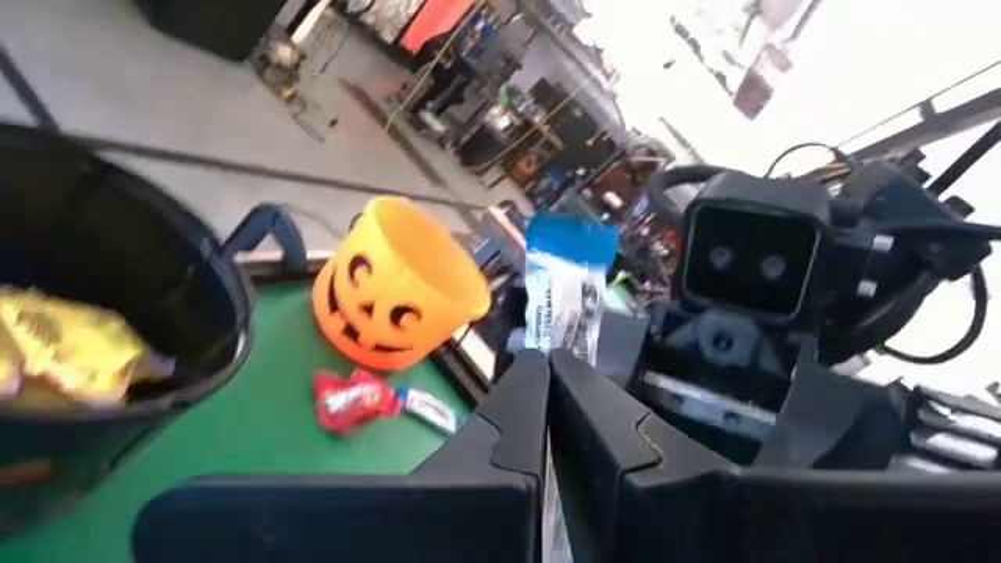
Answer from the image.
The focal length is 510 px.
measured distance the black bucket @ column 105, row 244 to the red packet @ column 355, row 399 (cm):
23.6
closest between the black bucket @ column 105, row 244 and the red packet @ column 355, row 399:
black bucket
width of the red packet @ column 355, row 399 in scene (cm):
7.4
